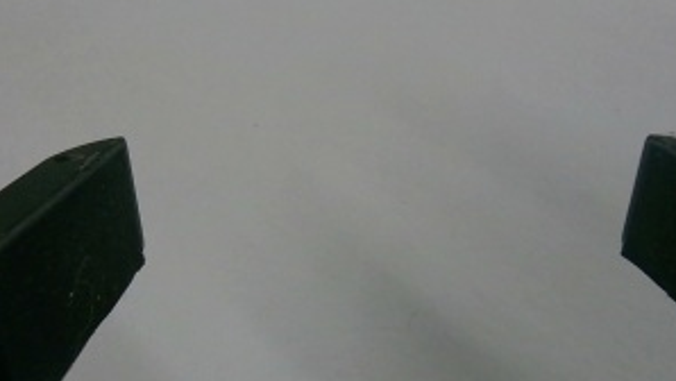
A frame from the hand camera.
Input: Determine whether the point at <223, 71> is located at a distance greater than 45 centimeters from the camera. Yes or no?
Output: No
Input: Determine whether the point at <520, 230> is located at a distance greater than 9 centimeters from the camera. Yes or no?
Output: Yes
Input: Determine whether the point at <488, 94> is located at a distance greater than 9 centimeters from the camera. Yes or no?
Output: Yes
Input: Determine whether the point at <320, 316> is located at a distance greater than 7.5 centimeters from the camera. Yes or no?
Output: Yes
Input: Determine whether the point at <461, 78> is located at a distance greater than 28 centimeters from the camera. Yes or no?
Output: No
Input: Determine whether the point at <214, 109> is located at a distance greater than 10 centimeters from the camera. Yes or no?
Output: Yes
